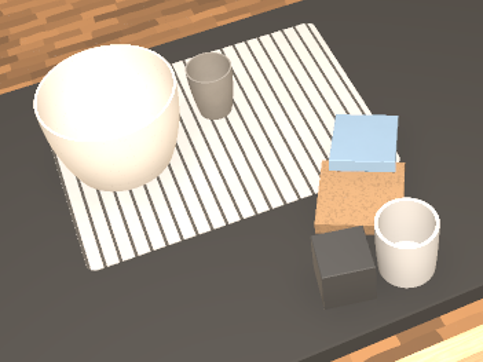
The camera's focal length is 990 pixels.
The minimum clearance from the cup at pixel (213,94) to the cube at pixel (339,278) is 25 centimeters.
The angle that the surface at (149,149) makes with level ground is 83 degrees.
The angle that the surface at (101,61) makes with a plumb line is 3 degrees.
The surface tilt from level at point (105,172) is 79 degrees.
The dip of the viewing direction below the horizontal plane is 48 degrees.
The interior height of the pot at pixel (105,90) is 10 centimeters.
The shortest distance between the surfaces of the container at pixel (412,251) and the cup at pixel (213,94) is 28 centimeters.
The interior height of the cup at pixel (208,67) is 7 centimeters.
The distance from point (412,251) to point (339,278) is 8 centimeters.
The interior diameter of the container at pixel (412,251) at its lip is 6 centimeters.
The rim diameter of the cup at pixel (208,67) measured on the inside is 5 centimeters.
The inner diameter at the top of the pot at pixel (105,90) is 16 centimeters.
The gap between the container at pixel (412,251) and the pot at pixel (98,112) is 27 centimeters.
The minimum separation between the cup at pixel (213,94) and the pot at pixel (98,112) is 2 centimeters.
